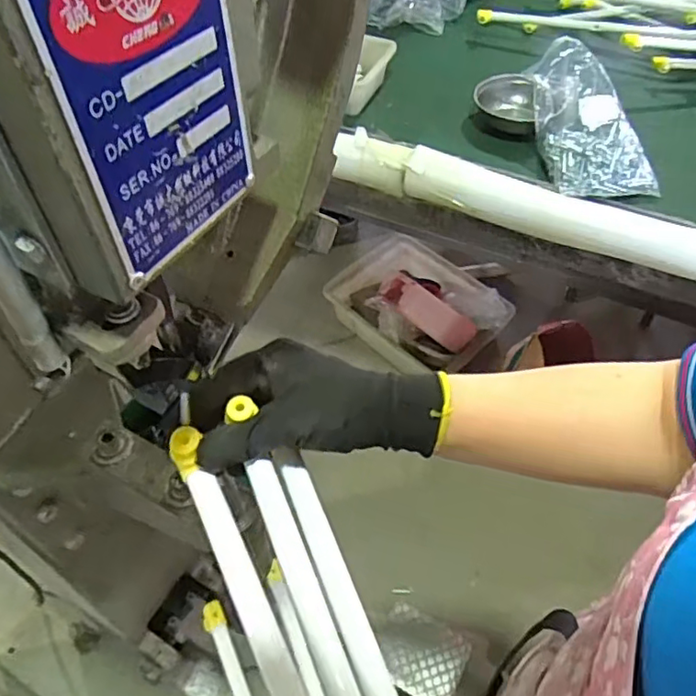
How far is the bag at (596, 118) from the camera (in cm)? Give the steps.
Opposite edges: (556, 39), (629, 197)
True span ≈ 27.3 cm
Apparent span = √((629 − 556)² + (197 − 39)²) = 174 px
Focal length ≈ 590 px
Depth = focal length × true span ÷ apparent span = 590 × 27.3 ÷ 174 = 92.6 cm
